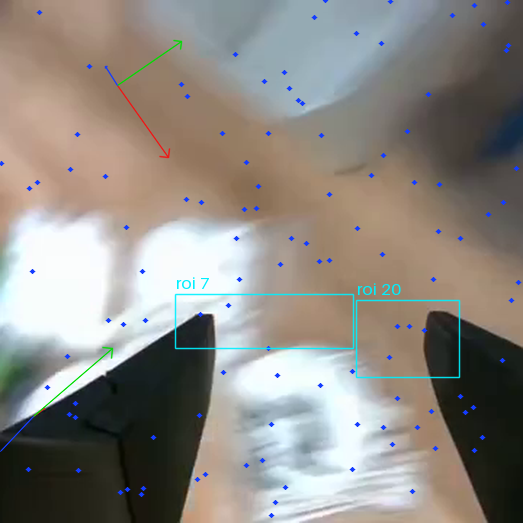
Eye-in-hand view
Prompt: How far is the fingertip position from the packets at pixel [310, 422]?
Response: Roughly 4.6 in

